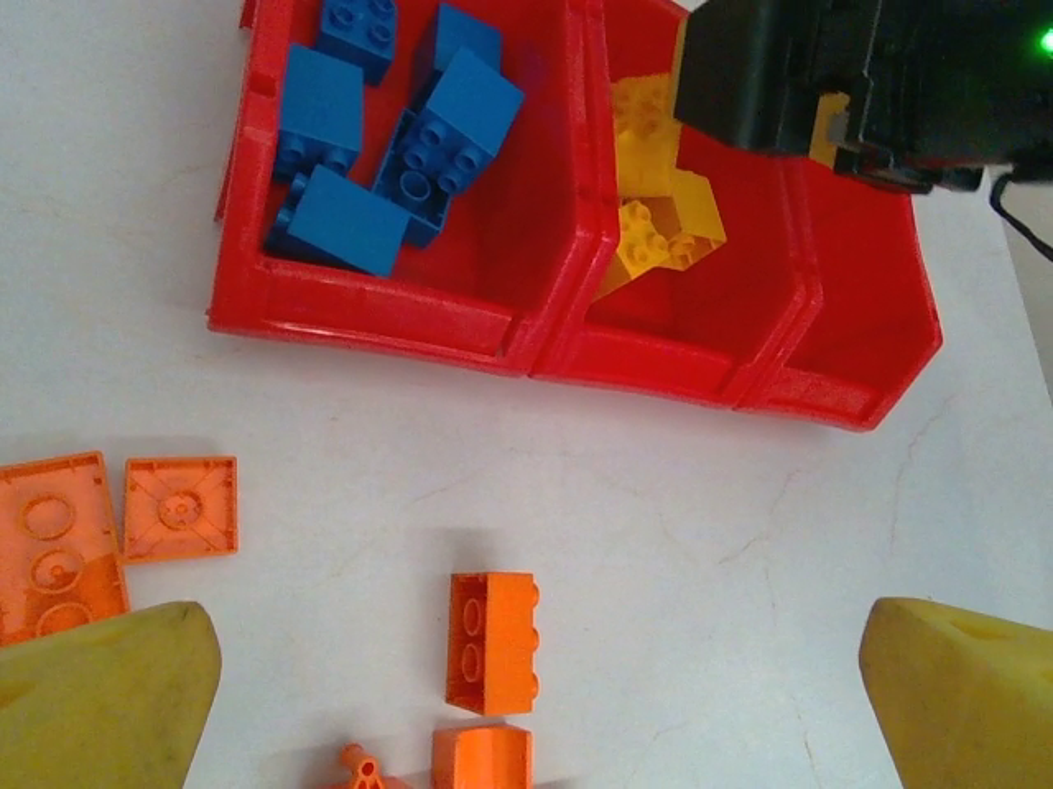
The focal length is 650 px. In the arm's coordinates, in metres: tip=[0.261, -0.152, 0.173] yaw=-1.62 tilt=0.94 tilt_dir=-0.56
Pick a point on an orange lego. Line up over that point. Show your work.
Orange lego: at (181, 500)
Spot straight below the gripper: (285, 625)
Offset right in the image ≈ -0.038 m
Offset up in the image ≈ 0.038 m
Image right, in the arm's axes = (cos(yaw), sin(yaw)) = (cos(-1.62), sin(-1.62)) = (-0.049, -0.999)
Image up, in the arm's axes = (-sin(yaw), cos(yaw)) = (0.999, -0.049)
Move = offset right × image right + offset up × image up = -0.038 × (-0.049, -0.999) + 0.038 × (0.999, -0.049) = (0.040, 0.036) m
Target = tip + move = (0.261, -0.152) + (0.040, 0.036) = (0.301, -0.116) m
Length of the move = √(0.040² + 0.036²) = 0.054 m
Lined up already (within 0.02 m)? 0.054 ≥ 0.02, so no
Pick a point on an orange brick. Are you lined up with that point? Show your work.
Orange brick: at (487, 756)
Spot straight below the gripper: (285, 625)
Offset right in the image ≈ 0.072 m
Offset up in the image ≈ -0.046 m
Image right, in the arm's axes = (cos(yaw), sin(yaw)) = (cos(-1.62), sin(-1.62)) = (-0.049, -0.999)
Image up, in the arm's axes = (-sin(yaw), cos(yaw)) = (0.999, -0.049)
Move = offset right × image right + offset up × image up = 0.072 × (-0.049, -0.999) + (-0.046) × (0.999, -0.049) = (-0.049, -0.070) m
Target = tip + move = (0.261, -0.152) + (-0.049, -0.070) = (0.212, -0.222) m
Length of the move = √((-0.049)² + (-0.070)²) = 0.085 m
Lined up (within 0.02 m)? 0.085 ≥ 0.02, so no
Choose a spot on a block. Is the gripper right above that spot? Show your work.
Block: at (320, 122)
Spot straight below the gripper: (285, 625)
Offset right in the image ≈ -0.016 m (measured parallel to the ground, though from here the point appears right of the landing spot)
Offset up in the image ≈ 0.174 m
Image right, in the arm's axes = (cos(yaw), sin(yaw)) = (cos(-1.62), sin(-1.62)) = (-0.049, -0.999)
Image up, in the arm's axes = (-sin(yaw), cos(yaw)) = (0.999, -0.049)
Move = offset right × image right + offset up × image up = -0.016 × (-0.049, -0.999) + 0.174 × (0.999, -0.049) = (0.175, 0.007) m
Target = tip + move = (0.261, -0.152) + (0.175, 0.007) = (0.436, -0.145) m
Length of the move = √(0.175² + 0.007²) = 0.175 m
Lined up (within 0.02 m)? 0.175 ≥ 0.02, so no
